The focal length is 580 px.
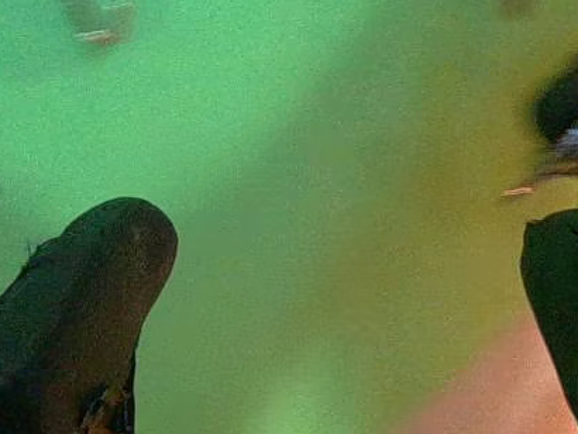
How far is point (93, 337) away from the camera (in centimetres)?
6.9

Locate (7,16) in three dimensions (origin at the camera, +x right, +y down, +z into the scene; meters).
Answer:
(-0.072, -0.052, 0.145)

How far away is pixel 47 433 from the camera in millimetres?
62

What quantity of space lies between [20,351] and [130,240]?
0.028 m

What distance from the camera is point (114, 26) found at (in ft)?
0.531

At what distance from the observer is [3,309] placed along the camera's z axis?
0.217ft

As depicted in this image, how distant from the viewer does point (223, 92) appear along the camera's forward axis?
0.192m

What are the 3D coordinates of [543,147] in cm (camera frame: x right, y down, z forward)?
(6.6, -1.8, 14.9)

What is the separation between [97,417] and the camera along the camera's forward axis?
2.83 inches

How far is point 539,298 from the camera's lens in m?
0.094

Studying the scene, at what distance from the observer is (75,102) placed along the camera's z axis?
0.535 ft

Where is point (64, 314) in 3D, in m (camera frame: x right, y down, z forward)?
(-0.025, 0.011, 0.065)

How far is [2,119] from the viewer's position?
153mm
